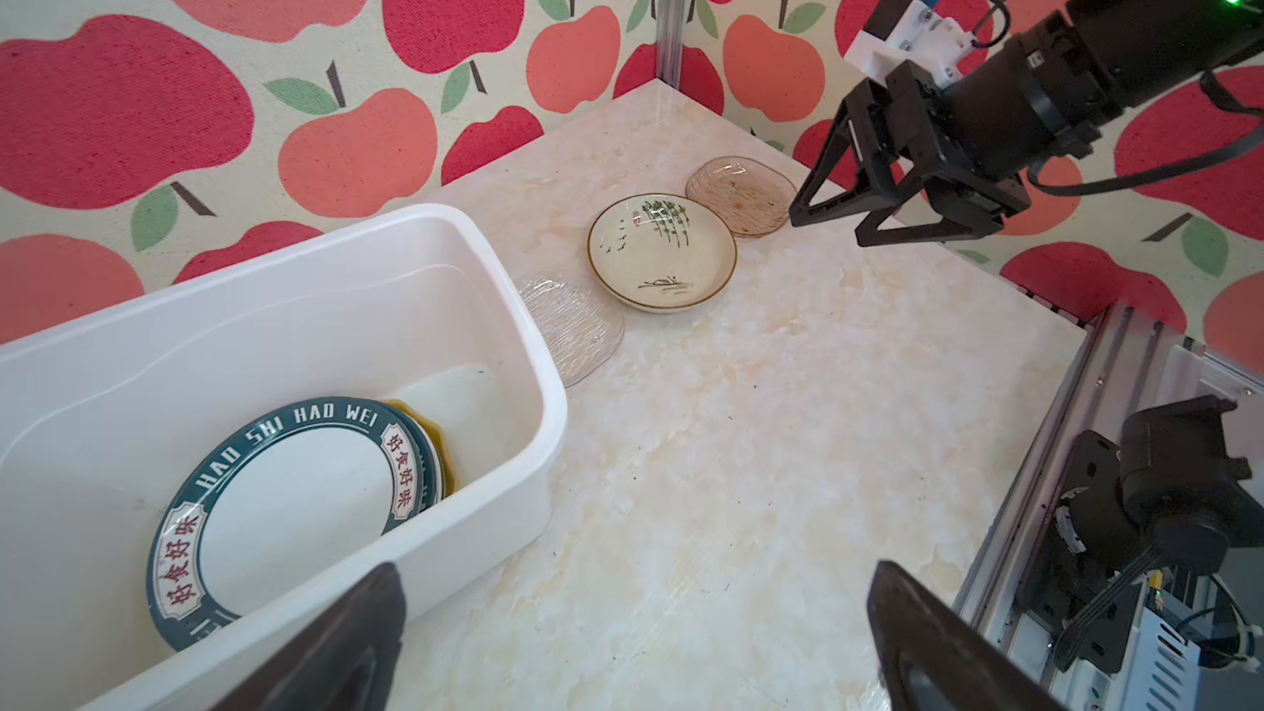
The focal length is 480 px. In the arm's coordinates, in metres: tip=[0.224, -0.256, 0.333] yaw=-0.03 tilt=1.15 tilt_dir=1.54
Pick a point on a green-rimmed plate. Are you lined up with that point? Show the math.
Green-rimmed plate: at (289, 506)
Going straight down, the gripper lands at: (626, 687)
Offset right in the picture ≈ -0.261 m
Offset up in the picture ≈ 0.105 m
Picture right, in the arm's axes = (cos(yaw), sin(yaw)) = (cos(-0.03), sin(-0.03)) = (1.000, -0.030)
Picture up, in the arm's axes = (-sin(yaw), cos(yaw)) = (0.030, 1.000)
Move = offset right * picture right + offset up * picture up = -0.261 * (1.000, -0.030) + 0.105 * (0.030, 1.000) = (-0.258, 0.113) m
Target = tip + move = (0.224, -0.256) + (-0.258, 0.113) = (-0.034, -0.143) m
Length of the move = sqrt((-0.258)^2 + 0.113^2) = 0.282 m
Lined up (within 0.02 m)? 0.282 >= 0.02, so no
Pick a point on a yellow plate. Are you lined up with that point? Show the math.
Yellow plate: at (442, 454)
Going straight down, the gripper lands at: (626, 687)
Offset right in the picture ≈ -0.160 m
Offset up in the picture ≈ 0.152 m
Picture right, in the arm's axes = (cos(yaw), sin(yaw)) = (cos(-0.03), sin(-0.03)) = (1.000, -0.030)
Picture up, in the arm's axes = (-sin(yaw), cos(yaw)) = (0.030, 1.000)
Move = offset right * picture right + offset up * picture up = -0.160 * (1.000, -0.030) + 0.152 * (0.030, 1.000) = (-0.155, 0.157) m
Target = tip + move = (0.224, -0.256) + (-0.155, 0.157) = (0.069, -0.099) m
Length of the move = sqrt((-0.155)^2 + 0.157^2) = 0.221 m
Lined up (within 0.02 m)? 0.221 >= 0.02, so no
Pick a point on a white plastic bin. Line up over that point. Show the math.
White plastic bin: at (187, 338)
Going straight down, the gripper lands at: (626, 687)
Offset right in the picture ≈ -0.309 m
Offset up in the picture ≈ 0.179 m
Picture right, in the arm's axes = (cos(yaw), sin(yaw)) = (cos(-0.03), sin(-0.03)) = (1.000, -0.030)
Picture up, in the arm's axes = (-sin(yaw), cos(yaw)) = (0.030, 1.000)
Move = offset right * picture right + offset up * picture up = -0.309 * (1.000, -0.030) + 0.179 * (0.030, 1.000) = (-0.304, 0.188) m
Target = tip + move = (0.224, -0.256) + (-0.304, 0.188) = (-0.080, -0.068) m
Length of the move = sqrt((-0.304)^2 + 0.188^2) = 0.357 m
Lined up to begin with (within 0.02 m)? 0.357 >= 0.02, so no
